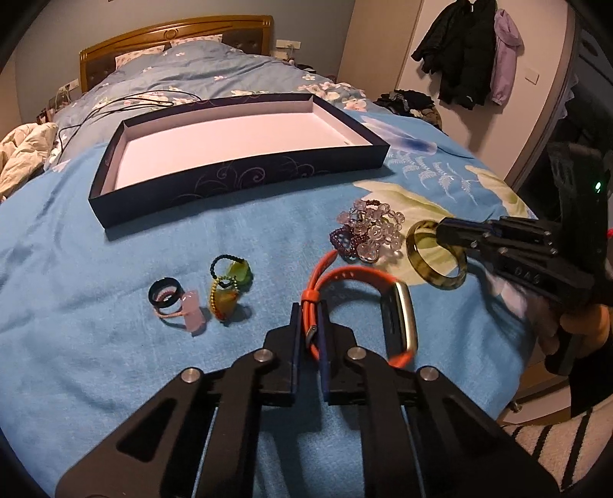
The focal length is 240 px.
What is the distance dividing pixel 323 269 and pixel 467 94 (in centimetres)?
145.2

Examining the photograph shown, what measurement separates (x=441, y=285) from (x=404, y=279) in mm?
35

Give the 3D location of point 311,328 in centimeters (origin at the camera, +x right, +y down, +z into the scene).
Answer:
(0.2, 3.9, 10.8)

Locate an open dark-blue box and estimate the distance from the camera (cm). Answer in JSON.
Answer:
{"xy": [229, 149], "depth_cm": 23.2}

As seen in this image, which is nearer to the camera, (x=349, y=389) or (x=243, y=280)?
(x=349, y=389)

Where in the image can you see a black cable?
(120, 99)

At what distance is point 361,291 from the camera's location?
0.149 m

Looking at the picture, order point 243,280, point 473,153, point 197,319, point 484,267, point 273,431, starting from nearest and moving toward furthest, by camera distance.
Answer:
point 273,431 < point 197,319 < point 243,280 < point 484,267 < point 473,153

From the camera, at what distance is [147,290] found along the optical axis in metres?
0.121

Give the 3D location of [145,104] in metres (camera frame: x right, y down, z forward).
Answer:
(-0.424, -0.375, 0.420)

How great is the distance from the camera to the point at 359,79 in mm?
1907

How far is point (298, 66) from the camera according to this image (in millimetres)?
1871

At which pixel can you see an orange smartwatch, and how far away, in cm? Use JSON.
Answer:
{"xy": [356, 302], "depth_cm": 14.3}

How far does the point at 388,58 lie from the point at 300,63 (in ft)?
3.033

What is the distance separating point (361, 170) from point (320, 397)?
222 millimetres

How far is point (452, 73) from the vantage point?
95.4cm

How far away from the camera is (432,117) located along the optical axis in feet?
4.340

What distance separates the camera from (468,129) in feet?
3.852

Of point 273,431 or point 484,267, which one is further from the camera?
point 484,267

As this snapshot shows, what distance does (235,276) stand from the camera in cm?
13.5
